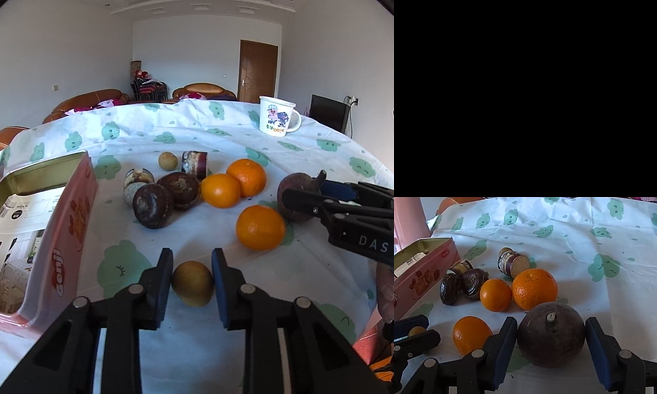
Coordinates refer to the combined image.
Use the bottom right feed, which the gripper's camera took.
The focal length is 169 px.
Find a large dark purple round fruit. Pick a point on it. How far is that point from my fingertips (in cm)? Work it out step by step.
Where the fingertips would meet: at (551, 324), depth: about 12.9 cm
Large dark purple round fruit: at (551, 338), depth: about 9.9 cm
Forward = object depth - fingertip depth = 9.9 - 12.9 = -3.0 cm
Right of the fingertips: about 0.0 cm
Down from the fingertips: about 0.1 cm
Straight-line distance = sqrt(forward^2 + right^2 + down^2) = sqrt((-3.0)^2 + 0.0^2 + 0.1^2) = 3.0 cm
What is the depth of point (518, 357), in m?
0.13
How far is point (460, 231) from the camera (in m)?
0.43
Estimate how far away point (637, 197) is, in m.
2.76
